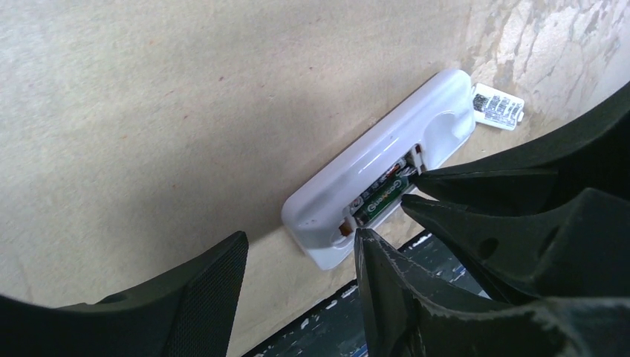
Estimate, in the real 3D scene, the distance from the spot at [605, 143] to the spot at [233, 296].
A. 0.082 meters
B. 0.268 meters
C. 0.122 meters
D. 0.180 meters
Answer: C
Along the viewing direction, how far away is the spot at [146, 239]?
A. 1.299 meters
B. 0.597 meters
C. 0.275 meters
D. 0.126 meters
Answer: D
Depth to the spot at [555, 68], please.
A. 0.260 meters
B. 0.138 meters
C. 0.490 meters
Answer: A
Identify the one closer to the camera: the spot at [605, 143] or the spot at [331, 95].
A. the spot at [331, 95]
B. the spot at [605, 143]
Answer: B
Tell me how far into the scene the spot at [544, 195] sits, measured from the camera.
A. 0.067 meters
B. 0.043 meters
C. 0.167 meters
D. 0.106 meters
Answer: D
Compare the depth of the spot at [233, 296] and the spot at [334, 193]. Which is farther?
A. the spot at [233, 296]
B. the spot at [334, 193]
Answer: B
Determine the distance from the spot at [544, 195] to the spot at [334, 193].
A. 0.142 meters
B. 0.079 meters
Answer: B
